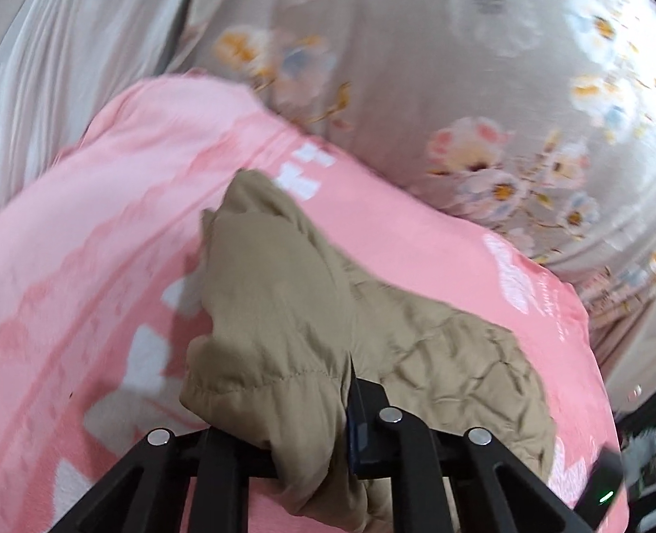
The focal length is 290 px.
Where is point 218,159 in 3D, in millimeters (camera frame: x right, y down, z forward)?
(-193, -192, 467)

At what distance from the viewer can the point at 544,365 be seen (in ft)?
1.606

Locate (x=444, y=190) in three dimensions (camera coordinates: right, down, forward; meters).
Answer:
(0.306, -0.203, 0.706)

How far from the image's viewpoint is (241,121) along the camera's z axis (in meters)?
0.515

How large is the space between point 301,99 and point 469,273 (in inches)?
21.85

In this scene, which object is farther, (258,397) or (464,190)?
(464,190)

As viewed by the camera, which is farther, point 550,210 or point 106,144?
point 550,210

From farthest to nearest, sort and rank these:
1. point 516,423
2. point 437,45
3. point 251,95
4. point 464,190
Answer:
point 464,190, point 251,95, point 437,45, point 516,423

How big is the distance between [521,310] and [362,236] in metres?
0.453

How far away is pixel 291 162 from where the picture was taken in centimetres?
58.0

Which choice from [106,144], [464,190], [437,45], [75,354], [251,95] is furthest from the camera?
[464,190]

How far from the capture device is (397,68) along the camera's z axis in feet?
1.635

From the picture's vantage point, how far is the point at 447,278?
1.765 feet

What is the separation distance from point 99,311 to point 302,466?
0.873 feet

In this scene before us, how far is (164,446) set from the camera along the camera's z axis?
0.190 feet

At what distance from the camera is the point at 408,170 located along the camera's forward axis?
2.265 ft

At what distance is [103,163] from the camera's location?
35.0 cm

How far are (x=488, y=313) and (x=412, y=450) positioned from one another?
1.794 feet

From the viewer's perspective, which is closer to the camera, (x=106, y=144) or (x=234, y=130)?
(x=106, y=144)

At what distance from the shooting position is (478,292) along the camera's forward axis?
553 mm

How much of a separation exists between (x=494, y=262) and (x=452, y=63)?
1.668 feet

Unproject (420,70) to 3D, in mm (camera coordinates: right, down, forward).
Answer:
(196, -412, 486)

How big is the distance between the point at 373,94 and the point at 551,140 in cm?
46.3
